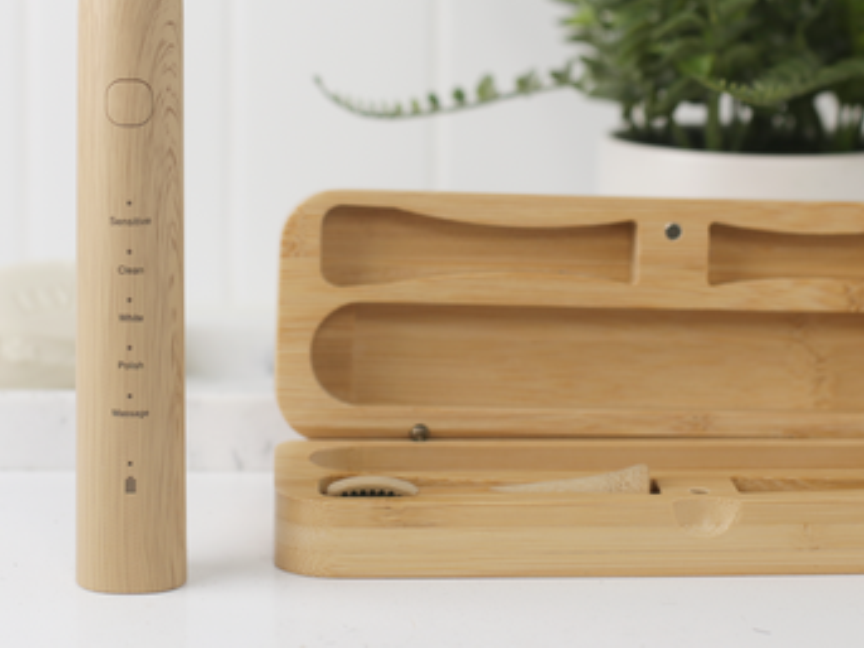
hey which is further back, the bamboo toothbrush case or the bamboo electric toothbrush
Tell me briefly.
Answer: The bamboo toothbrush case.
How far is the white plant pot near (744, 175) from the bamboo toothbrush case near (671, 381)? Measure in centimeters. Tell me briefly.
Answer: Just about 7.6 centimetres.
